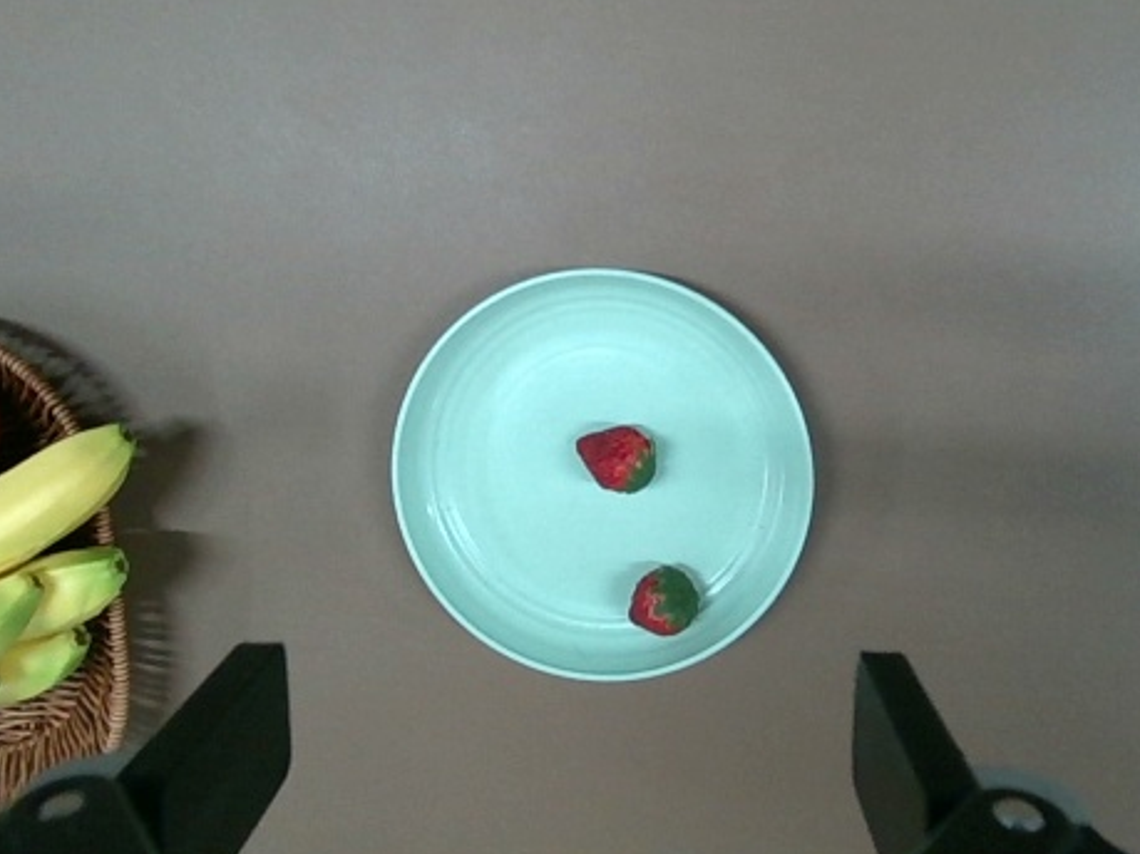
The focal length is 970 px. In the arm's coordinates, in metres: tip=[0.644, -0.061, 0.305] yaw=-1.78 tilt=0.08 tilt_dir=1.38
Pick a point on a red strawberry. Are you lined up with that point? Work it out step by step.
Red strawberry: pixel (617, 455)
Where the gripper would land: (662, 415)
Offset right in the image ≈ -0.019 m
Offset up in the image ≈ -0.014 m
Image right, in the arm's axes = (cos(yaw), sin(yaw)) = (cos(-1.78), sin(-1.78)) = (-0.208, -0.978)
Image up, in the arm's axes = (-sin(yaw), cos(yaw)) = (0.978, -0.208)
Move = offset right · image right + offset up · image up = -0.019 · (-0.208, -0.978) + (-0.014) · (0.978, -0.208) = (-0.010, 0.021) m
Goal = tip + move = (0.644, -0.061) + (-0.010, 0.021) = (0.634, -0.040) m
Distance to move = √((-0.010)² + 0.021²) = 0.023 m
Lined up (within 0.02 m)? 0.023 ≥ 0.02, so no
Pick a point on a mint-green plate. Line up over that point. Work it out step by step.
Mint-green plate: pixel (530, 554)
Where the gripper would land: (662, 415)
Offset right in the image ≈ -0.067 m
Offset up in the image ≈ -0.070 m
Image right, in the arm's axes = (cos(yaw), sin(yaw)) = (cos(-1.78), sin(-1.78)) = (-0.208, -0.978)
Image up, in the arm's axes = (-sin(yaw), cos(yaw)) = (0.978, -0.208)
Move = offset right · image right + offset up · image up = -0.067 · (-0.208, -0.978) + (-0.070) · (0.978, -0.208) = (-0.055, 0.080) m
Goal = tip + move = (0.644, -0.061) + (-0.055, 0.080) = (0.589, 0.019) m
Distance to move = √((-0.055)² + 0.080²) = 0.097 m
Lined up to begin with (within 0.02 m)? 0.097 ≥ 0.02, so no
